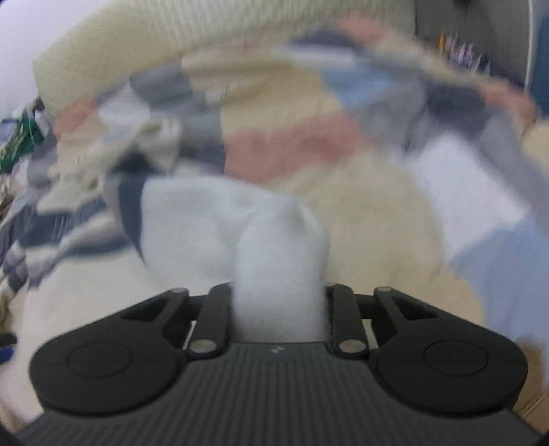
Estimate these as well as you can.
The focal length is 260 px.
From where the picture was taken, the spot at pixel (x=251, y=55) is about 0.520 m away.
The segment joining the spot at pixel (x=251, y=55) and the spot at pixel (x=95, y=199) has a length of 0.465 m.
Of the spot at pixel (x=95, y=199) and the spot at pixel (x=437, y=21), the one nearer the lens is the spot at pixel (x=95, y=199).
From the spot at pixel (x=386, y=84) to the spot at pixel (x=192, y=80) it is 0.448 m.
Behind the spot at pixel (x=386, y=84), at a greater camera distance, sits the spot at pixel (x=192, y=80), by 0.105 m.
